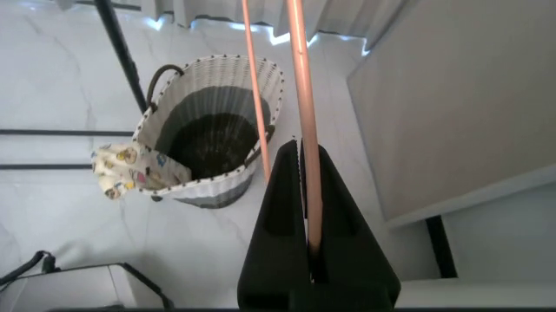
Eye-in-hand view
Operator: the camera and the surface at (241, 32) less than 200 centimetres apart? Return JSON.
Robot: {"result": true}
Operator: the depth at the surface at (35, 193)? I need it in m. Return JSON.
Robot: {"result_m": 0.990}
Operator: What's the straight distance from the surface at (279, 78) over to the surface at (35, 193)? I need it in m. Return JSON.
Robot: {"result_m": 0.955}
